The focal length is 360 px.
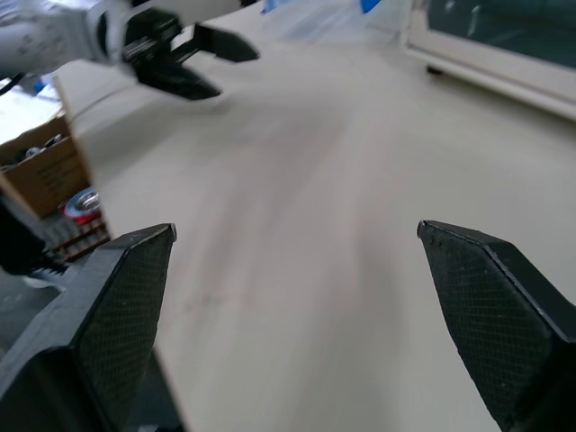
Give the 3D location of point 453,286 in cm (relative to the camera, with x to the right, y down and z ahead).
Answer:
(4.1, 1.7, 8.4)

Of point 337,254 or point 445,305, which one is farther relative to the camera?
point 337,254

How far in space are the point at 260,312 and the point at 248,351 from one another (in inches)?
0.86

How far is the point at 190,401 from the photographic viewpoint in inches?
6.37

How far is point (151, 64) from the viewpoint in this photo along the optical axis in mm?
317

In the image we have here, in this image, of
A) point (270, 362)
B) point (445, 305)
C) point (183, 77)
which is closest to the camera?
point (445, 305)

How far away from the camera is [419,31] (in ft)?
1.044

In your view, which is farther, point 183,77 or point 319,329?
point 183,77

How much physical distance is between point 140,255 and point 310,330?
120 mm

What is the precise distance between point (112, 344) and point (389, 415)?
11.6 centimetres

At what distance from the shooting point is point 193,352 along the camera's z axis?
0.181 meters

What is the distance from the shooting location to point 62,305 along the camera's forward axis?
2.39 inches

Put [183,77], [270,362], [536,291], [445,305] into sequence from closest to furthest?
1. [536,291]
2. [445,305]
3. [270,362]
4. [183,77]

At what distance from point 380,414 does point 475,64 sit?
10.70 inches

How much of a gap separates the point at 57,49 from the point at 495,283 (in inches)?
15.03

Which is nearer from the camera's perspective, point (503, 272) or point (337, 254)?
point (503, 272)

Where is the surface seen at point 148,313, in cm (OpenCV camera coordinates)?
(-3.0, 2.2, 8.0)

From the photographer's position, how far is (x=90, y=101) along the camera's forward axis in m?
0.422

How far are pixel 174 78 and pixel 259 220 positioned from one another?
0.555 feet

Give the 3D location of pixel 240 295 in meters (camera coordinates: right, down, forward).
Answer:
(-0.024, 0.045, 0.202)

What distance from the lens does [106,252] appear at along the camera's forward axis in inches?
2.90

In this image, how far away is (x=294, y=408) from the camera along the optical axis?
0.151m

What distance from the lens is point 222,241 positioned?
0.236 metres
